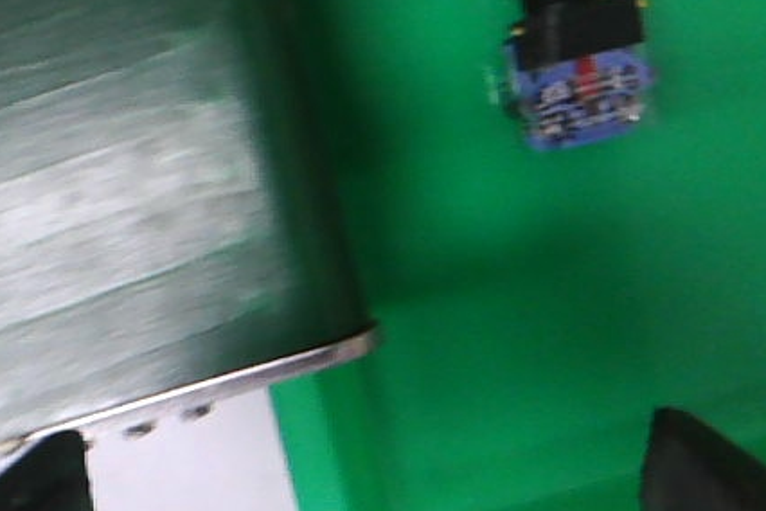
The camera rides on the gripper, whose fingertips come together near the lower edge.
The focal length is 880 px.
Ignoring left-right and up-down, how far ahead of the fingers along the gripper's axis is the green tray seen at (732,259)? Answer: 157 millimetres
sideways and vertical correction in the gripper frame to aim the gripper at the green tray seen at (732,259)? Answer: 110 millimetres to the right, 29 millimetres down
